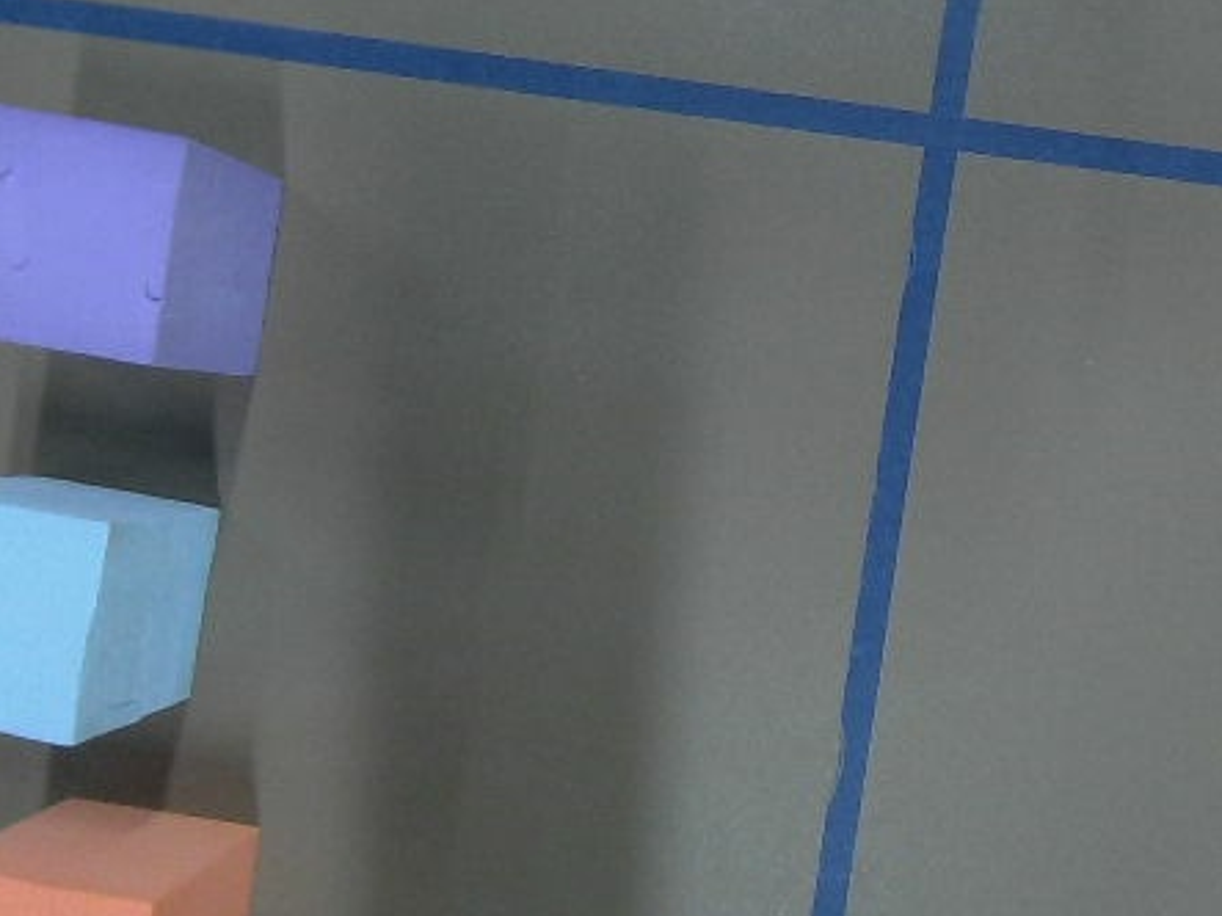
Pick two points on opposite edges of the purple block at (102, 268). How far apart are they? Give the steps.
True span ≈ 6.0 cm
Endpoints: (88, 357), (126, 126)
Span in the image = √((126 - 88)² + (357 - 126)²) = 234 px
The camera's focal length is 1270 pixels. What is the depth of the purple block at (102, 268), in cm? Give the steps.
Depth = focal length × true span / span in the image = 1270 × 6.0 / 234 = 32.6 cm
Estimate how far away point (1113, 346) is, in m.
0.383
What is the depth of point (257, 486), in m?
0.390
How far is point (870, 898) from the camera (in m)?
0.390
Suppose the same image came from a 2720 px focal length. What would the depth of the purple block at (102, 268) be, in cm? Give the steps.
Depth = focal length × true span / span in the image = 2720 × 6.0 / 234 = 69.7 cm
